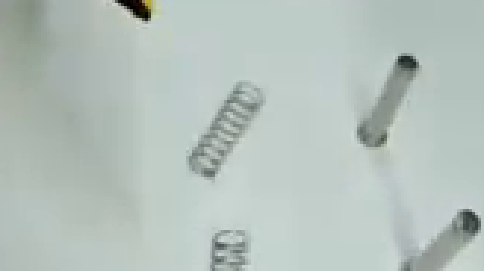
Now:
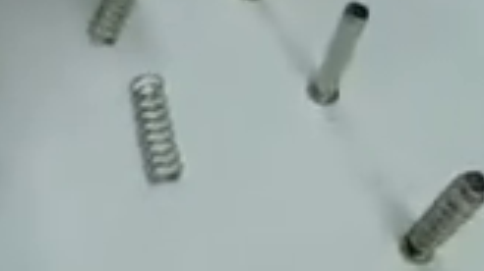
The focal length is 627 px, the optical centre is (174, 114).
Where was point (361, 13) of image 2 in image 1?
[473, 223]
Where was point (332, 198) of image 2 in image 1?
out of view
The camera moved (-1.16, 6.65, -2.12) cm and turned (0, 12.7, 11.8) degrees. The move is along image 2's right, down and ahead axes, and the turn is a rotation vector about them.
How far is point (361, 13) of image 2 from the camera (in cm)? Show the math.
Same point in image 1: (473, 223)
Lens distortion: too large to triangulate
Estimated depth ≈ 26.5 cm
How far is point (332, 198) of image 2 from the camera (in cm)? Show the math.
Same point in image 1: out of view, so can't triangulate
Estimated depth ≈ 27.4 cm
